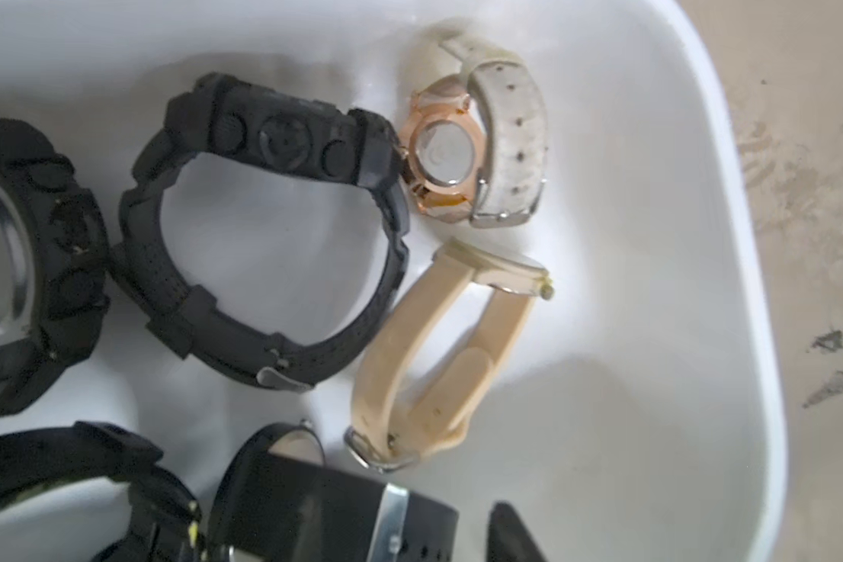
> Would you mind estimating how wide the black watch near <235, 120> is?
I'd say 7.4 centimetres.
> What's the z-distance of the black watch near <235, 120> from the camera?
Roughly 11.0 centimetres.
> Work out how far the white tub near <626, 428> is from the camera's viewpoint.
I'd say 16.0 centimetres.
